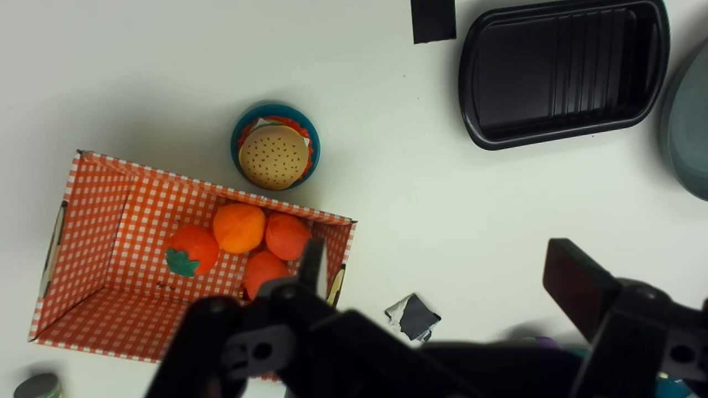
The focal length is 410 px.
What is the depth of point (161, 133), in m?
0.45
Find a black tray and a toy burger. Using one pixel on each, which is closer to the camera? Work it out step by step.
Black tray: pixel (515, 83), depth: about 48.8 cm
Toy burger: pixel (275, 157), depth: about 40.3 cm
Comparison: 40.3 < 48.8
Answer: toy burger
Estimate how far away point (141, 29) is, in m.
0.41
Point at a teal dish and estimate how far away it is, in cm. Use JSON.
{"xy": [249, 116], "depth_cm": 44.9}
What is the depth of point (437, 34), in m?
0.46
